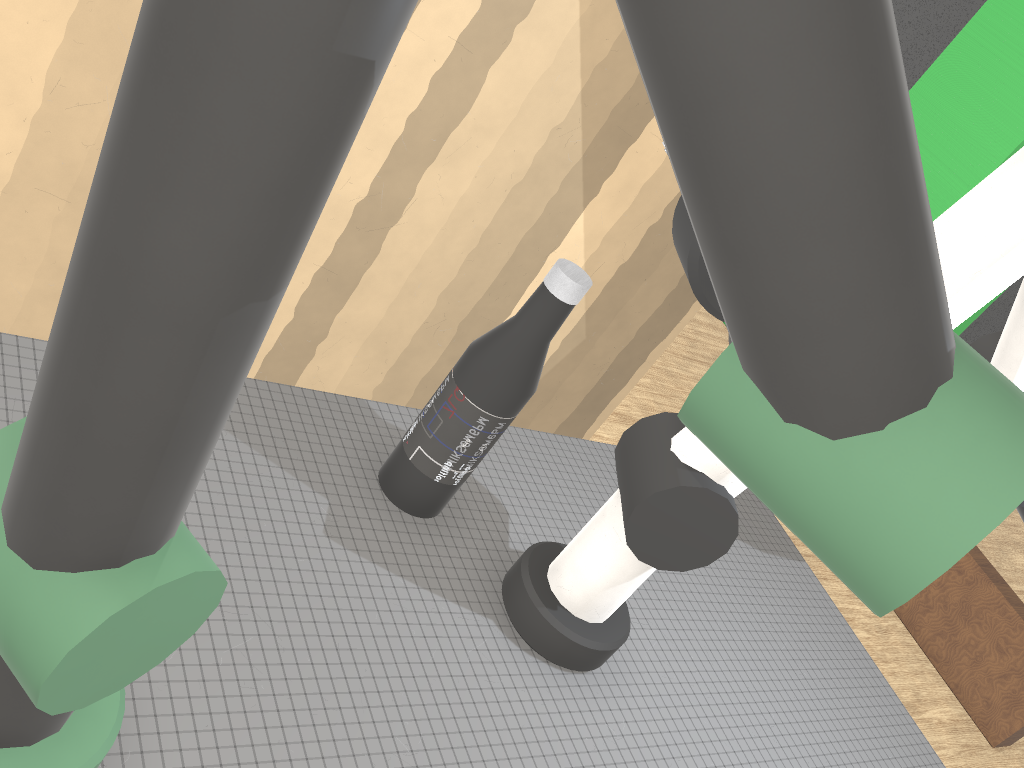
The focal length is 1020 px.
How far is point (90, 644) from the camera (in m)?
0.390
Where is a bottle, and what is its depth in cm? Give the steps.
Pixel: (479, 398)
Edges: (457, 362), (519, 411)
Apparent size = sqrt((519 - 457)**2 + (411 - 362)**2) = 79 px
Actual size ~ 5.8 cm
Depth = focal length * actual size / apparent size = 1020 * 5.8 / 79 = 74.9 cm
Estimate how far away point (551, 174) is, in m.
1.061
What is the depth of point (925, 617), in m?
2.563
